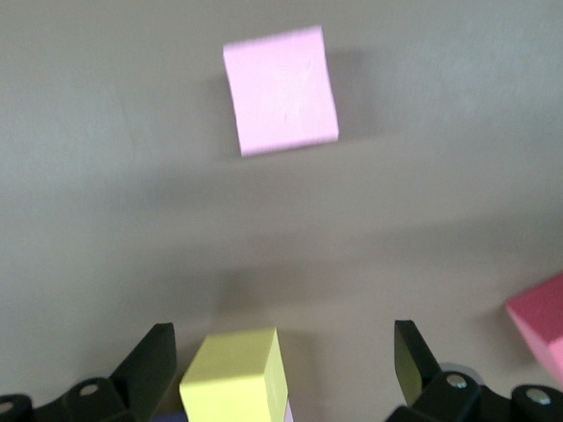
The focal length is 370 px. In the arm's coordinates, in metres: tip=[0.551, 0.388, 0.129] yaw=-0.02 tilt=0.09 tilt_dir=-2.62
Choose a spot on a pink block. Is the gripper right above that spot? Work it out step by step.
Pink block: pixel (279, 76)
Going straight down, the gripper lands at: (307, 242)
Offset right in the picture ≈ -0.010 m
Offset up in the picture ≈ 0.117 m
Picture right, in the arm's axes = (cos(yaw), sin(yaw)) = (cos(-0.02), sin(-0.02)) = (1.000, -0.020)
Picture up, in the arm's axes = (-sin(yaw), cos(yaw)) = (0.020, 1.000)
Move = offset right × picture right + offset up × picture up = -0.010 × (1.000, -0.020) + 0.117 × (0.020, 1.000) = (-0.008, 0.117) m
Target = tip + move = (0.551, 0.388) + (-0.008, 0.117) = (0.543, 0.505) m
Length of the move = √((-0.008)² + 0.117²) = 0.117 m
Lined up (within 0.02 m)? 0.117 ≥ 0.02, so no
